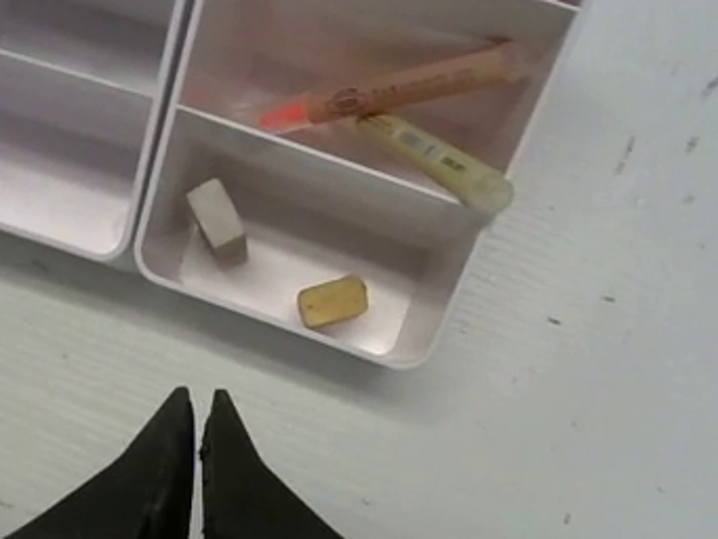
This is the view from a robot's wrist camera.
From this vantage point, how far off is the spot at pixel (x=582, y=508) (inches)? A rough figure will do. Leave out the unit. 13
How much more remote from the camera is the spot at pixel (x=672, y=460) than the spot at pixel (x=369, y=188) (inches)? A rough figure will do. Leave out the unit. 3
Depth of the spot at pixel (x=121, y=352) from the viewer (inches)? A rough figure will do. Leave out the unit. 12
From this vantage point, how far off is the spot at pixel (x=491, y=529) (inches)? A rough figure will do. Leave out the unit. 12
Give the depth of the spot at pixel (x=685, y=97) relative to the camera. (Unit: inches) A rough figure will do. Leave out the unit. 13
